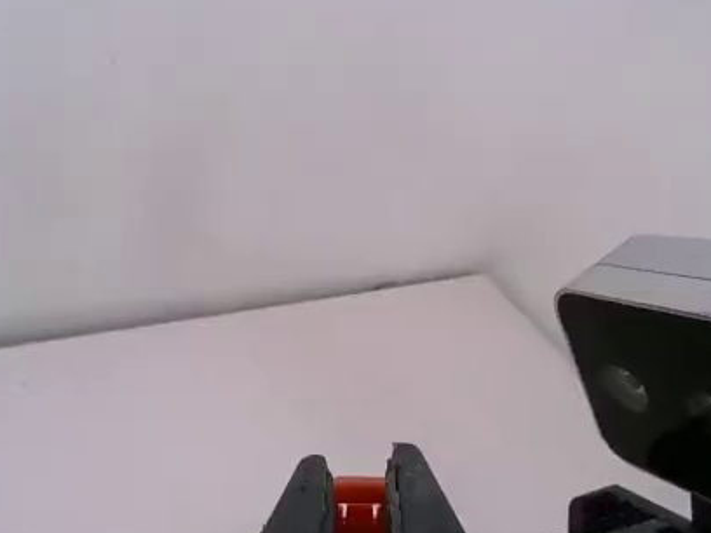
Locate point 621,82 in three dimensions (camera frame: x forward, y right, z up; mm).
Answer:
(864, 343, 237)

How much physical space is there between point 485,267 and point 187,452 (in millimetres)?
605

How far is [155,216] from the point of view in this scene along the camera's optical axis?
1.700 ft

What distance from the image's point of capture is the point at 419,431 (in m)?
0.664

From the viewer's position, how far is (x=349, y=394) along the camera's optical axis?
650mm

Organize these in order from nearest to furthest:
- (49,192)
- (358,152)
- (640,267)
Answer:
1. (640,267)
2. (49,192)
3. (358,152)

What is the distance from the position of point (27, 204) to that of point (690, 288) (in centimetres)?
42.4

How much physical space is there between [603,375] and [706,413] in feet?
0.067

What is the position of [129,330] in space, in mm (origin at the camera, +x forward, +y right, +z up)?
(564, -186, -52)

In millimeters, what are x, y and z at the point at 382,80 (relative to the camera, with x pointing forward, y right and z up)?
(580, 23, 160)

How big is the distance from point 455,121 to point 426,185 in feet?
0.265

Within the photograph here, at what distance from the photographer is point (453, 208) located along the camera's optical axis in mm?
821

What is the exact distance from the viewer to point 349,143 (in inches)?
23.99

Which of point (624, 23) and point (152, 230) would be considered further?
point (624, 23)

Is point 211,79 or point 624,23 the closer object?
point 211,79

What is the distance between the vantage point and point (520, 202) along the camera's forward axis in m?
0.936

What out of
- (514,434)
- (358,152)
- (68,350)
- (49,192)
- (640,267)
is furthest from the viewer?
(514,434)

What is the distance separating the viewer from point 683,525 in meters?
0.152

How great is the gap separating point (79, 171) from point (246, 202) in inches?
6.14

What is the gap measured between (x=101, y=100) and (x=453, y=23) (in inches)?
12.46

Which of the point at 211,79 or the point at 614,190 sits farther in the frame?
the point at 614,190

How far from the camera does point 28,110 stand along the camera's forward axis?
393mm

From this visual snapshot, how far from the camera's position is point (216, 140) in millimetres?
506
